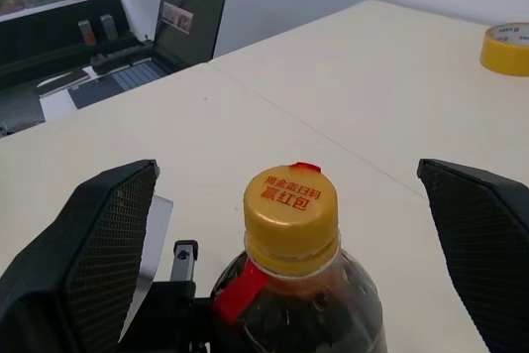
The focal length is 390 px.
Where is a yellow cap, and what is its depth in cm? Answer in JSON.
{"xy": [290, 206], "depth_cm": 10.5}
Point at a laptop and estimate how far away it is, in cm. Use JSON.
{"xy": [189, 11], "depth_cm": 94.2}
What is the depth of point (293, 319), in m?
0.117
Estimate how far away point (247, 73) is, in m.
0.657
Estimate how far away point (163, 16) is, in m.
0.998
